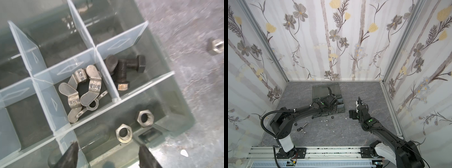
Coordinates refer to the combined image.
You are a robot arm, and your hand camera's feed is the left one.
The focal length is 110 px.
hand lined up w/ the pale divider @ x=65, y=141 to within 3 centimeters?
No.
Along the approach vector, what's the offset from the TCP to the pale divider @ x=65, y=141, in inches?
0.8 inches more.
